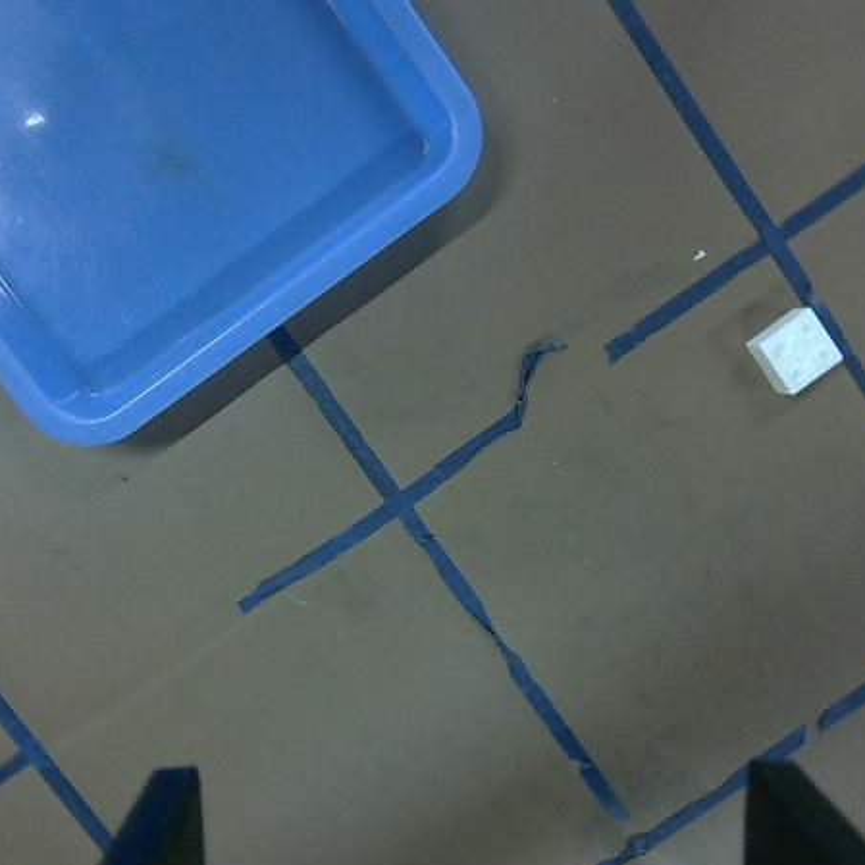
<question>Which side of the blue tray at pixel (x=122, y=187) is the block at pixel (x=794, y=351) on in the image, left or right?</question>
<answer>right</answer>
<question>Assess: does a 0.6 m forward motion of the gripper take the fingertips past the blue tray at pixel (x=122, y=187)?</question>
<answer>yes</answer>
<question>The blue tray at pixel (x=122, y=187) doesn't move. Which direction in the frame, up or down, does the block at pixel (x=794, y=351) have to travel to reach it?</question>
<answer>up</answer>
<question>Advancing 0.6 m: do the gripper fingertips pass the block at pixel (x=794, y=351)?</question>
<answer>yes</answer>
